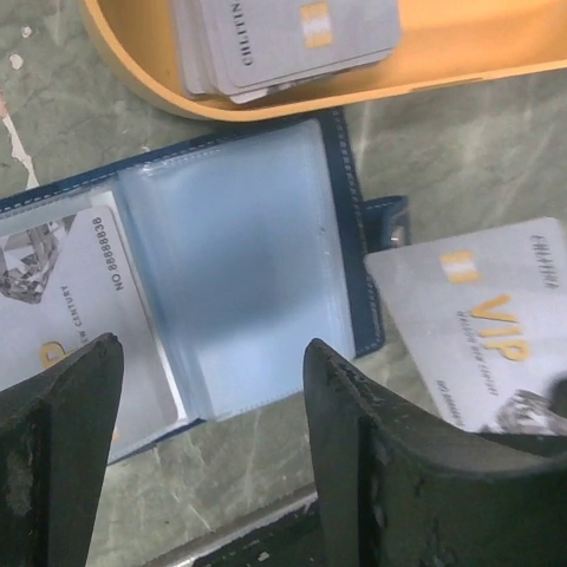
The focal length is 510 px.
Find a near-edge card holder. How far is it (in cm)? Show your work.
Position in the image: (235, 217)
Edges: (113, 164), (194, 421)
Span in pixels = sqrt((194 - 113)**2 + (421 - 164)**2) = 269 px
True span ~ 9.6 cm
Distance = focal length * true span / span in pixels = 510 * 9.6 / 269 = 18.2 cm
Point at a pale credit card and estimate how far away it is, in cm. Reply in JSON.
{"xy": [478, 289], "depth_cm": 15.1}
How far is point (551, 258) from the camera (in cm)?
13.6
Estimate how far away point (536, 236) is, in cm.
13.5
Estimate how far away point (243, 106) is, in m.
0.147
